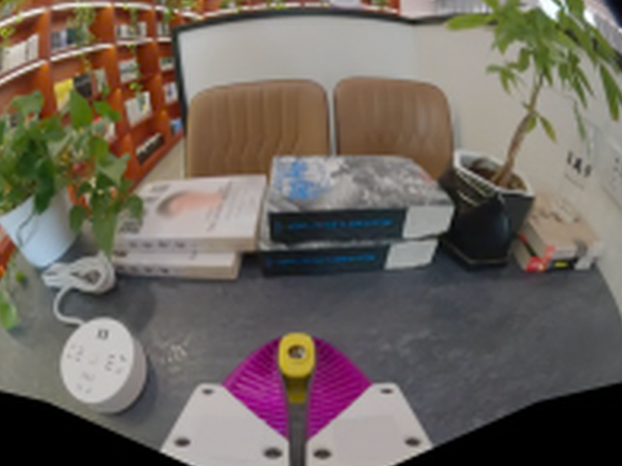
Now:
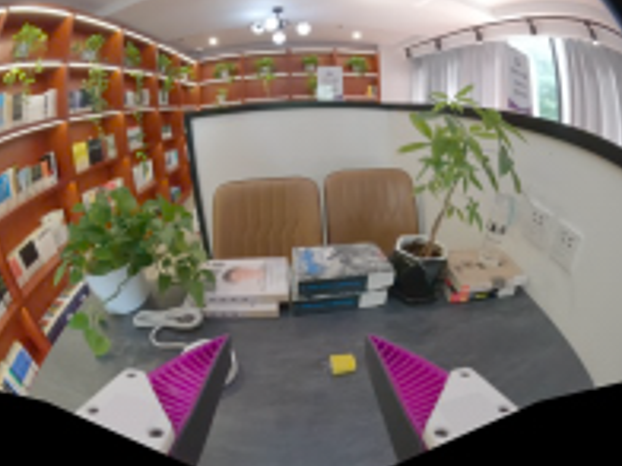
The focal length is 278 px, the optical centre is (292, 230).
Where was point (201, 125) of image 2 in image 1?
[190, 38]
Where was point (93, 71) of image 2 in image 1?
[80, 9]
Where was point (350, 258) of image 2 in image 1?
[373, 177]
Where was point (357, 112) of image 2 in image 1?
[376, 23]
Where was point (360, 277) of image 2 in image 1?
[392, 211]
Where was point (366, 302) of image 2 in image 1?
[398, 260]
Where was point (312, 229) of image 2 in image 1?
[317, 147]
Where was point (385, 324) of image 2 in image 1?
[430, 306]
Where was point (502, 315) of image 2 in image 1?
[583, 299]
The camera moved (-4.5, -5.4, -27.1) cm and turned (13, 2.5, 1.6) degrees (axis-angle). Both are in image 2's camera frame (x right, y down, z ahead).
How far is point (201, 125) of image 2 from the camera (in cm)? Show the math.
In image 1: (190, 38)
Lens distortion: too large to triangulate
Estimated depth: about 145.4 cm
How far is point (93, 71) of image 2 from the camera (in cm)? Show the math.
In image 1: (80, 9)
Lens distortion: too large to triangulate
Estimated depth: about 149.6 cm
